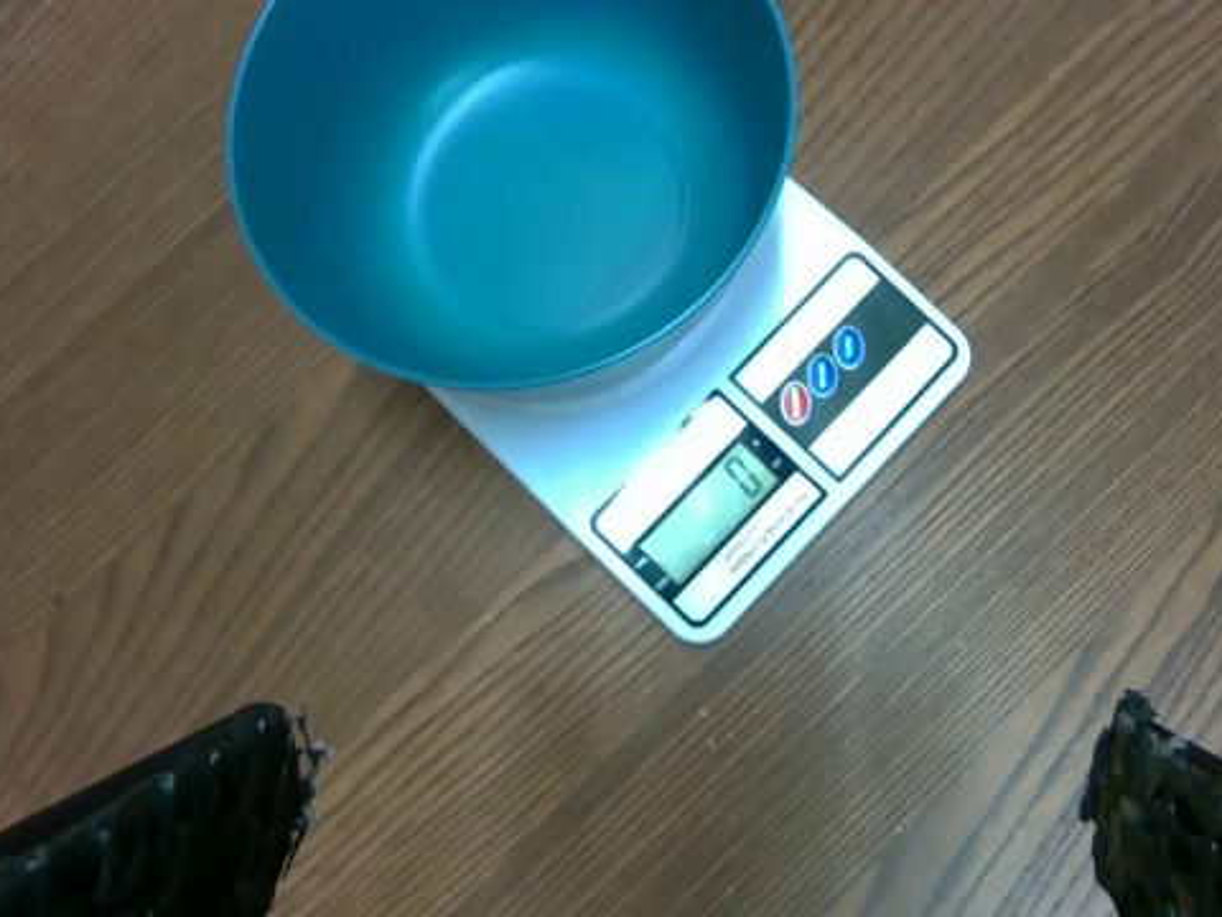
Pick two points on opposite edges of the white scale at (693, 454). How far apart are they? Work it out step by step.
True size ≈ 15.0 cm
Opposite edges: (565, 525), (855, 235)
Size in the image = sqrt((855 - 565)^2 + (525 - 235)^2) = 410 px
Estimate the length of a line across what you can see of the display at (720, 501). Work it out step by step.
True size ≈ 5.3 cm
Opposite edges: (659, 568), (760, 459)
Size in the image = sqrt((760 - 659)^2 + (568 - 459)^2) = 149 px
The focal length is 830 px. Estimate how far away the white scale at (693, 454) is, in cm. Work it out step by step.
Depth = focal length * true size / size in the image = 830 * 15.0 / 410 = 30.4 cm
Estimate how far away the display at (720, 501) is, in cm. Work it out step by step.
Depth = focal length * true size / size in the image = 830 * 5.3 / 149 = 29.5 cm
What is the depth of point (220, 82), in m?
0.361
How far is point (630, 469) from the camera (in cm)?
29.6
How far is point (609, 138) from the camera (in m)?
0.299
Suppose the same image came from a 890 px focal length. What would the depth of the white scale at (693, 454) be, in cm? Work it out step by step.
Depth = focal length * true size / size in the image = 890 * 15.0 / 410 = 32.6 cm
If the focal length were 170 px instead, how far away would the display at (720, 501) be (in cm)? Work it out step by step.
Depth = focal length * true size / size in the image = 170 * 5.3 / 149 = 6.0 cm
